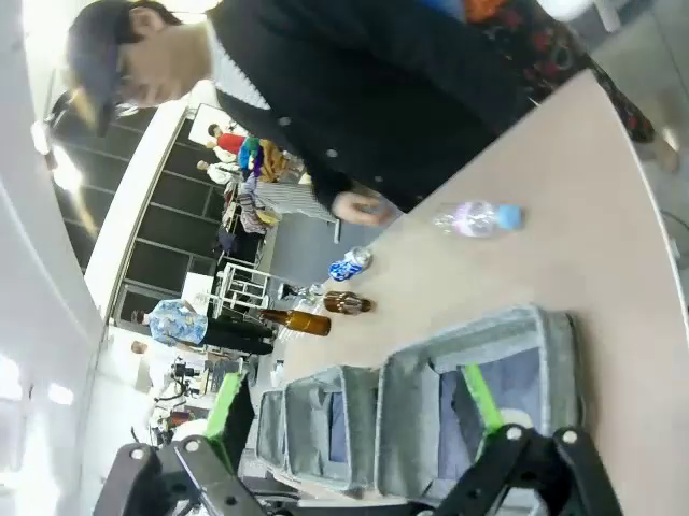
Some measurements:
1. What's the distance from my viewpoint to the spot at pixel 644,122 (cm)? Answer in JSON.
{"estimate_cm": 95.6}
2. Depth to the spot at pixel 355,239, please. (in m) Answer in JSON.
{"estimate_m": 3.007}
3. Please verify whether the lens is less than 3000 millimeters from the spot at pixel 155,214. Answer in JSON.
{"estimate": false}
